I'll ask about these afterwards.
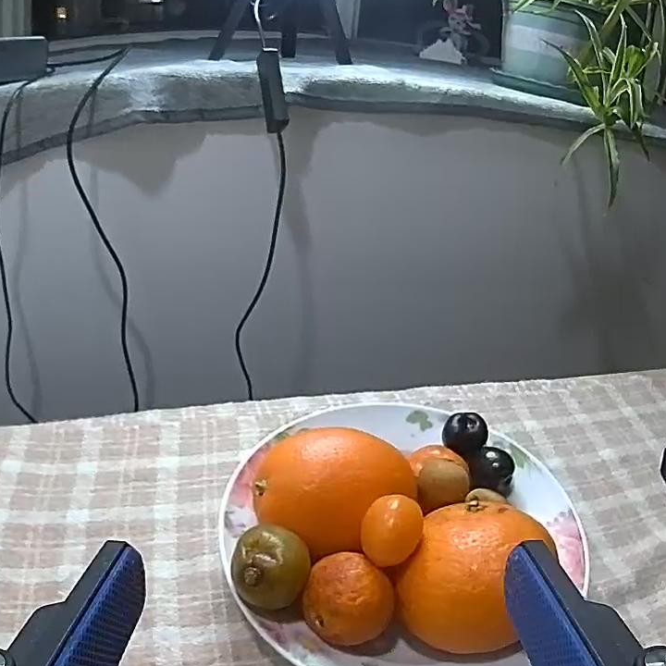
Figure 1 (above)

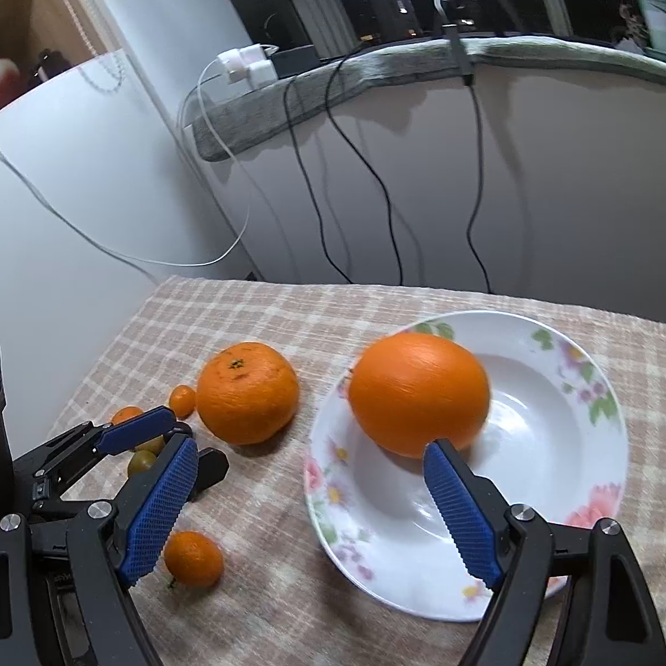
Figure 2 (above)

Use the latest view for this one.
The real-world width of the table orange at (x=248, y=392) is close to 7 cm.
